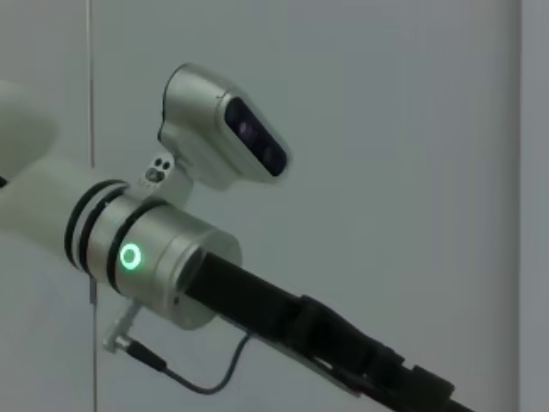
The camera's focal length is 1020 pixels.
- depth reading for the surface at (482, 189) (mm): 906
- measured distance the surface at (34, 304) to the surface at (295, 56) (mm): 289
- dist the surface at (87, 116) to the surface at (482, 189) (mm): 347
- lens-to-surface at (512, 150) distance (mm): 908
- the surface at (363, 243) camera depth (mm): 877
